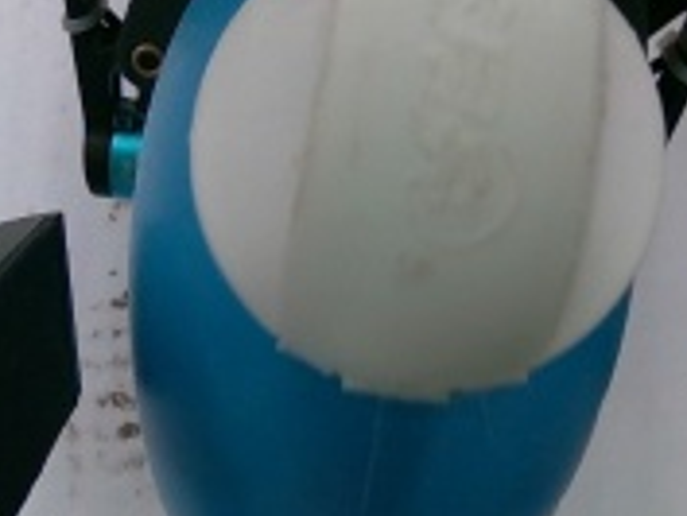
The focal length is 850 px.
How much distance separates the camera from the surface at (102, 510) (centimeters)?
Around 29 cm
Can you see whether the surface at (130, 60) or the surface at (67, 133) is farther from the camera?
The surface at (67, 133)
What depth does the camera see the surface at (673, 479) at (centimeters)?
Around 29 cm
Is the separation between the surface at (83, 261) and the camera under 60 cm? True or false?
True
Tell me the distance from the camera to the surface at (75, 475). [centimeters]
Around 29 cm
Could you check if the surface at (630, 320) is closer to the camera than 20 cm? True or false?
False
Compute the norm of the vector from the surface at (630, 320) to the surface at (130, 60). [centimeters]
Around 21 cm
How far does the surface at (67, 133) sit from the surface at (75, 475) (centimeters)?
Around 12 cm
